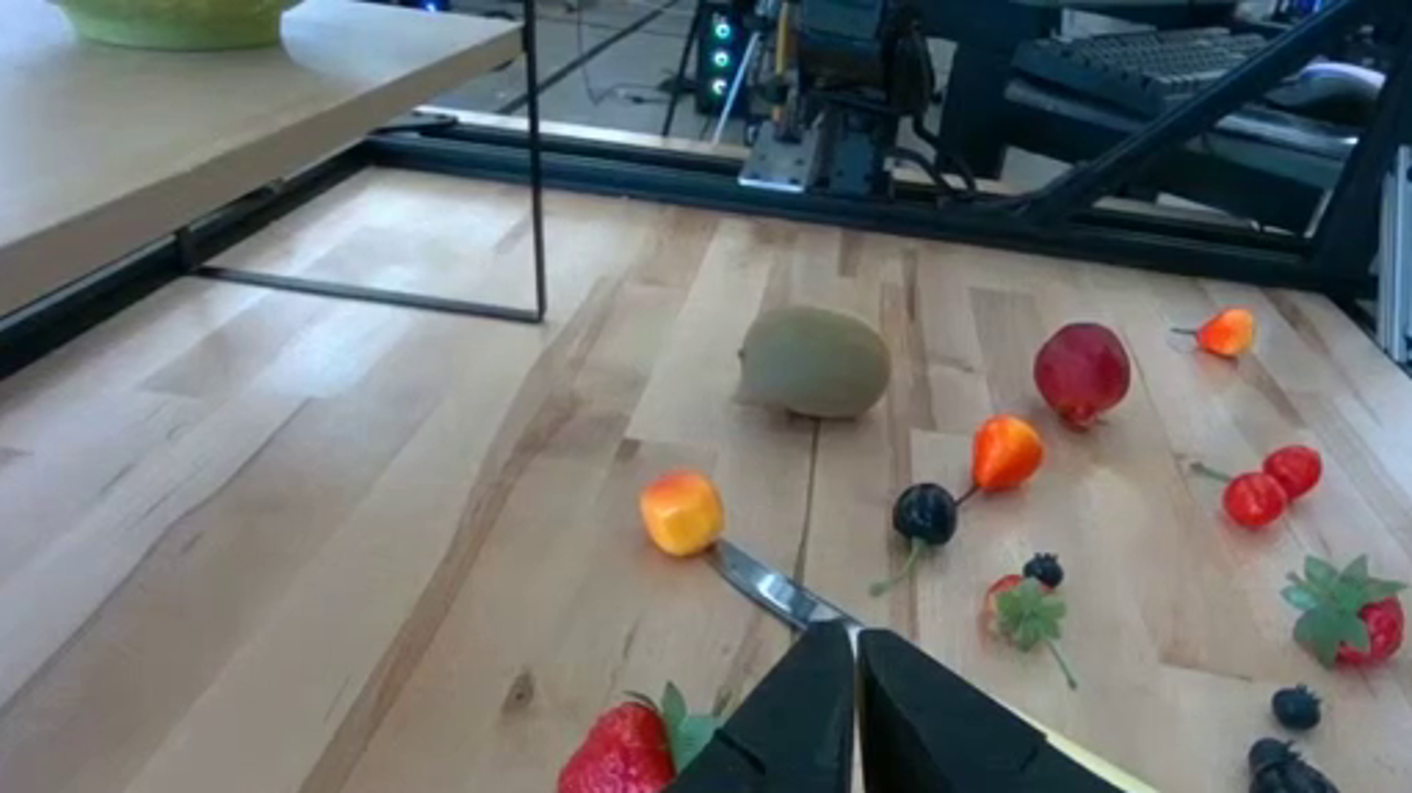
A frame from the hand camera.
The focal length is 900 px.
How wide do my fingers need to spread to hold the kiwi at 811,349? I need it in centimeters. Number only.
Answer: 7.0
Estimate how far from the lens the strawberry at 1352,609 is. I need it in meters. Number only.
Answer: 0.322
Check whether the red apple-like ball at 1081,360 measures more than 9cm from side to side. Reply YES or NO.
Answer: NO
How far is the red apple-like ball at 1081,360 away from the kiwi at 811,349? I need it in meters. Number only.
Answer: 0.137
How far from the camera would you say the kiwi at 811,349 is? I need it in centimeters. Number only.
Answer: 41.4
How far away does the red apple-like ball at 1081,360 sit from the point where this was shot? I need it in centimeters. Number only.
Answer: 44.0
